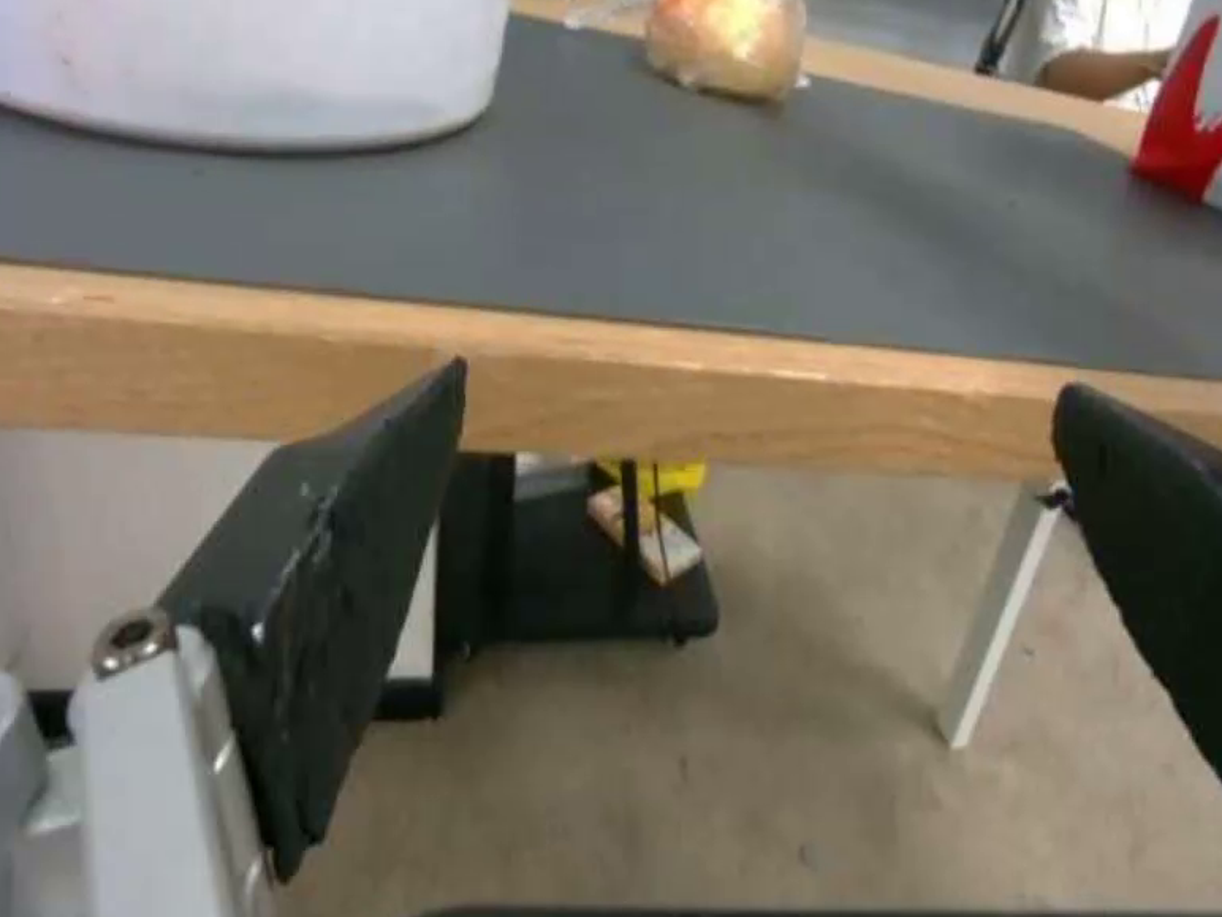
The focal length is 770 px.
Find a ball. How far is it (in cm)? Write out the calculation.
Pixel: (728, 15)
Edges: (648, 14), (804, 14)
Size in pixels = 804 - 648 = 156 px
True size ~ 9.4 cm
Distance from the camera = focal length * true size / size in pixels = 770 * 9.4 / 156 = 46.4 cm
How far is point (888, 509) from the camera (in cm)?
168.2
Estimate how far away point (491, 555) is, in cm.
123.3
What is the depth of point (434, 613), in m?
1.13
